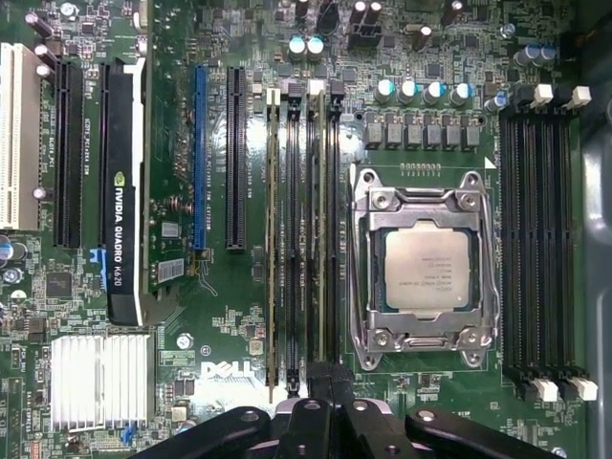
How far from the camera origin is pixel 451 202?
0.196 metres

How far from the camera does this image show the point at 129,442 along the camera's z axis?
0.184 meters

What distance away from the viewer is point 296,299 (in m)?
0.190

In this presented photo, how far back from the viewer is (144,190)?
0.123 metres

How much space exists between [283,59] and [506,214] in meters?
0.143

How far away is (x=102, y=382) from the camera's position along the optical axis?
0.176m

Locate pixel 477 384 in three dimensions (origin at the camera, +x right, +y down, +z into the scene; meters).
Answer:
(0.091, 0.079, 0.198)

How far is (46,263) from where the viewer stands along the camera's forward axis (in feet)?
0.606

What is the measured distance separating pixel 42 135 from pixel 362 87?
0.163 metres

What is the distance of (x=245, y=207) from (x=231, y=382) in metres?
0.089

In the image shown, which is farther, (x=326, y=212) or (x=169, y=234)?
(x=326, y=212)

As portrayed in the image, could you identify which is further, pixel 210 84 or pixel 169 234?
pixel 210 84

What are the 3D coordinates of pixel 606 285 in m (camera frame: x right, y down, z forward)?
(0.156, 0.026, 0.193)

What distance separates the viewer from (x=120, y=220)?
4.74 inches

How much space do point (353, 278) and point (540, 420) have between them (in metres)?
0.127

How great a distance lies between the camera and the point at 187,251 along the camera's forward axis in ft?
0.558

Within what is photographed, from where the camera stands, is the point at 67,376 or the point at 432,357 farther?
the point at 432,357
